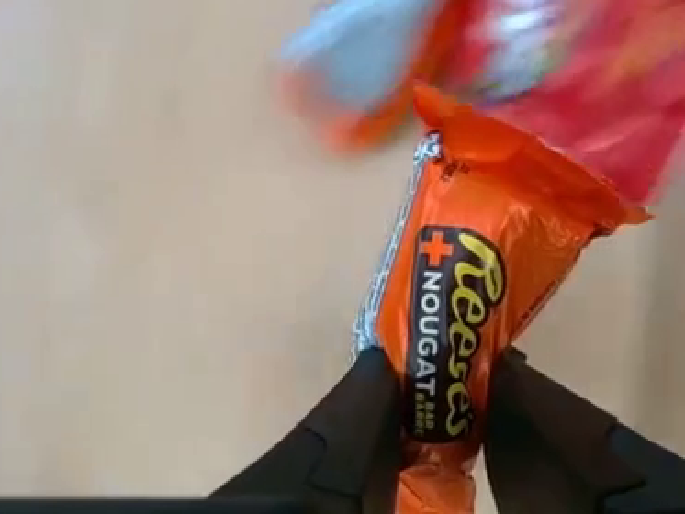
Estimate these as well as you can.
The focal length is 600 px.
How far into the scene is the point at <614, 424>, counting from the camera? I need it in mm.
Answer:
about 72 millimetres
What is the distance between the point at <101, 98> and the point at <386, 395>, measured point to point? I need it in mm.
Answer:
about 134 millimetres
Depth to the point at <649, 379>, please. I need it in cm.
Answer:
about 13.4 centimetres
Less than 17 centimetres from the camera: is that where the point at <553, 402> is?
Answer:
yes
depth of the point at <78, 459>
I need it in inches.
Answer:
about 6.7 inches
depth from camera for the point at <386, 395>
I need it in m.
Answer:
about 0.083 metres
